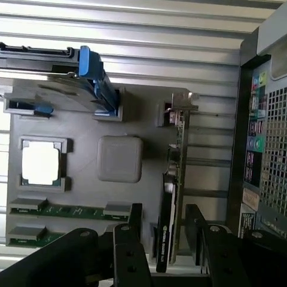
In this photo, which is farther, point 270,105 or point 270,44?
point 270,105

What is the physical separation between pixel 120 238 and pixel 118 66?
23.9cm

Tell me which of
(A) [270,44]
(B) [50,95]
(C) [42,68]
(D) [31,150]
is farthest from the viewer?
(D) [31,150]

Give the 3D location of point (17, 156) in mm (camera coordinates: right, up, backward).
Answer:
(-153, -16, -285)

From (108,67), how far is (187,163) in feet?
0.509

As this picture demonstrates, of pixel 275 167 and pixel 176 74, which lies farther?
pixel 176 74

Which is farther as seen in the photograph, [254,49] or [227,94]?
[227,94]

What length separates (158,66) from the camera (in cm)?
29.2

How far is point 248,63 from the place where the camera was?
10.25 inches

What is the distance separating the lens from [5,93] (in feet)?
0.657

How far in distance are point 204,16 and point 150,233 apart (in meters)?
0.272

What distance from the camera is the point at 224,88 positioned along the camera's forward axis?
0.293 m

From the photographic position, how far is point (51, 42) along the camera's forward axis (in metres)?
0.292

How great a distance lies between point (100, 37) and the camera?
0.291 m

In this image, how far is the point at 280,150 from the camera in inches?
8.23

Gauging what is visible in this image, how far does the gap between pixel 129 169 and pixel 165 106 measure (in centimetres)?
12.1

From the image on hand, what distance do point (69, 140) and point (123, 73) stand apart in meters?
0.106

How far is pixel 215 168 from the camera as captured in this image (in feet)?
0.969

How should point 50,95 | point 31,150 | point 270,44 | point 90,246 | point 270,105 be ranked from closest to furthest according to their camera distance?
point 90,246 < point 50,95 < point 270,44 < point 270,105 < point 31,150

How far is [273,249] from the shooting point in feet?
0.290

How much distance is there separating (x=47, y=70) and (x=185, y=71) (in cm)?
19.5

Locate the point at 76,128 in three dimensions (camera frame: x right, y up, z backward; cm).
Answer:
(-8.1, 1.8, -28.8)

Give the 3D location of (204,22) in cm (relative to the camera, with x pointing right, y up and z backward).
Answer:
(7.5, 14.9, -28.9)
